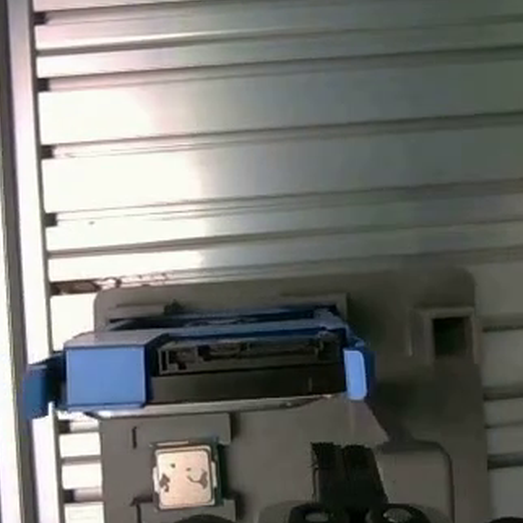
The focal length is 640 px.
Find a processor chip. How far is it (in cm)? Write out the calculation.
Pixel: (185, 468)
Endpoints: (182, 444), (187, 507)
Span in pixels = √((187 − 182)² + (507 − 444)²) = 63 px
True span ≈ 3.5 cm
Depth = focal length × true span / span in pixels = 640 × 3.5 / 63 = 35.6 cm
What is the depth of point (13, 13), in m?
0.378
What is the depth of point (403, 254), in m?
0.377
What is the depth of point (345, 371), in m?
0.215
